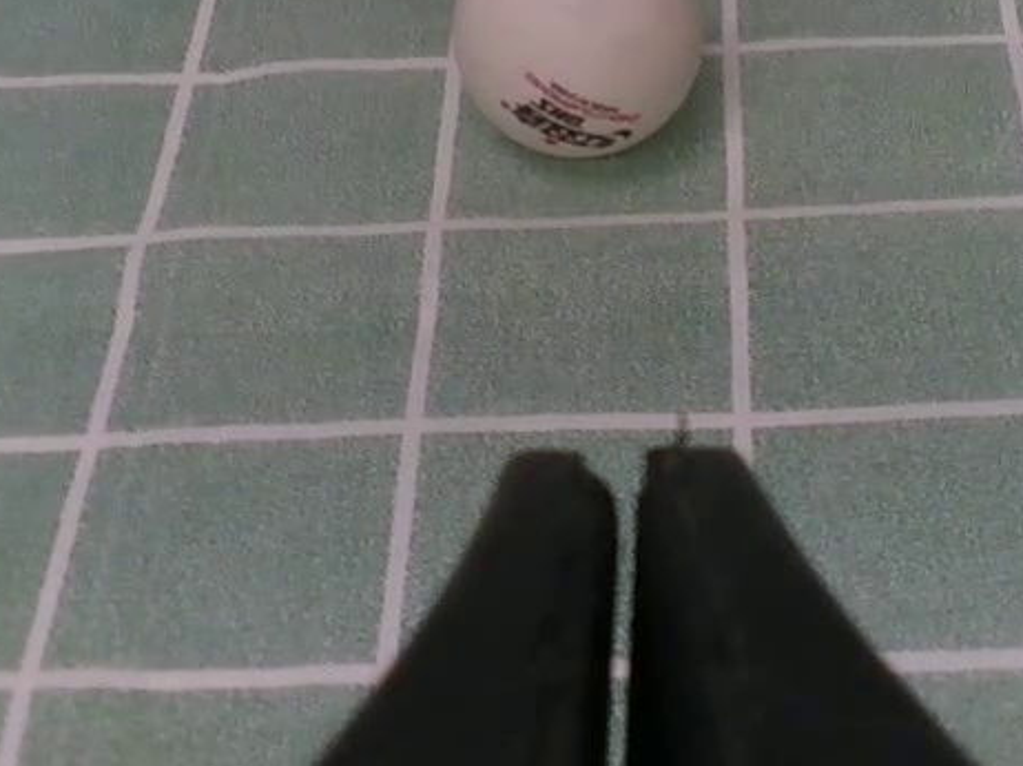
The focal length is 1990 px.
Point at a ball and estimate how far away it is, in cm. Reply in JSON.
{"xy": [576, 1], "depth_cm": 30.8}
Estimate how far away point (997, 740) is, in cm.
25.4
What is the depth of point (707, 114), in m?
0.342
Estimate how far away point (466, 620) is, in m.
0.093
